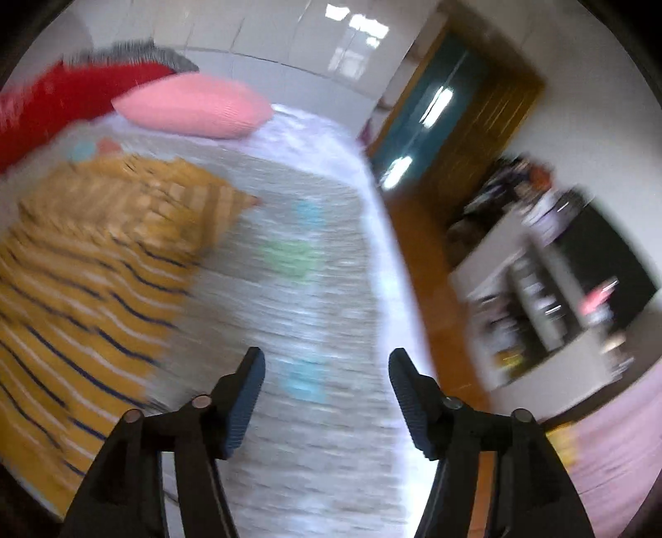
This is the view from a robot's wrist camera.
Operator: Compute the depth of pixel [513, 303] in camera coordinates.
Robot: 116.4 cm.
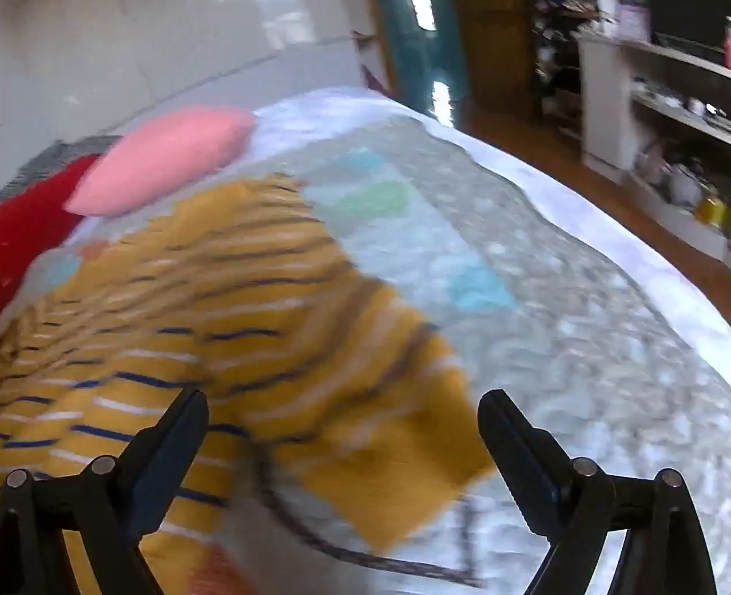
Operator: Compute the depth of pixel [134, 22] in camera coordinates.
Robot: 120.8 cm.
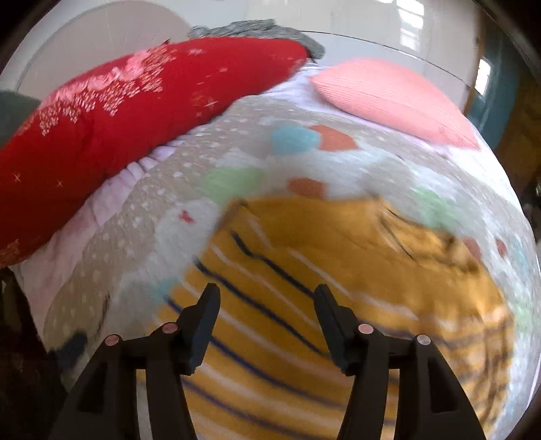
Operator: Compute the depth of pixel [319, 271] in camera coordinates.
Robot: 17.0 cm.
